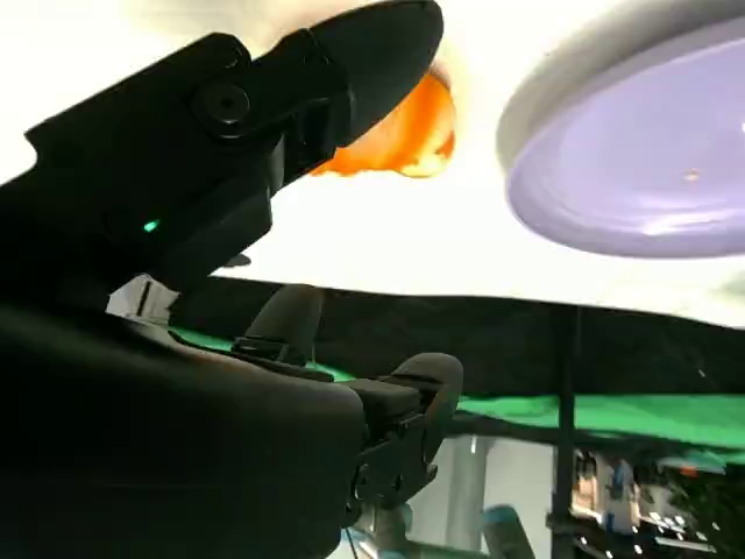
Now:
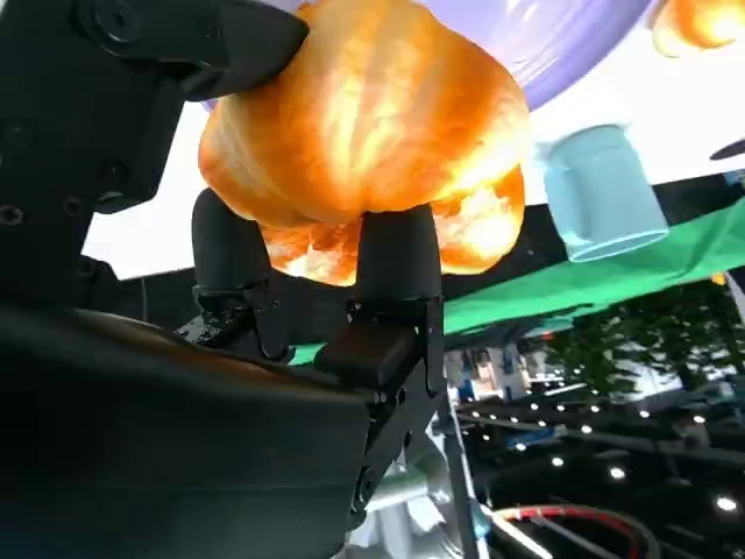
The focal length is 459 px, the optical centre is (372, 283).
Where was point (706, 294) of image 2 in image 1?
out of view
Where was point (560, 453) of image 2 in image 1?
out of view
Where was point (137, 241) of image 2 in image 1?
[358, 259]
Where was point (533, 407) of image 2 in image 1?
[637, 549]
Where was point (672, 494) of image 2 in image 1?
out of view
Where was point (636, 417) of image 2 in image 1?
out of view
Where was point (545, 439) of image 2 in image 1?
out of view
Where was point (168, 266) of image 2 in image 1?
[364, 284]
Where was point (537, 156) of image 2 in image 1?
out of view
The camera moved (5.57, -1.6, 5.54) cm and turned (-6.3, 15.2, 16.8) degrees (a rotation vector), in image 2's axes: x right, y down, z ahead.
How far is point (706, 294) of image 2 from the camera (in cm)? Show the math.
In image 1: out of view, so can't triangulate
Depth by eye ≈ 340.3 cm
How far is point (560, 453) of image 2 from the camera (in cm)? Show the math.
In image 1: out of view, so can't triangulate
Depth by eye ≈ 510.0 cm
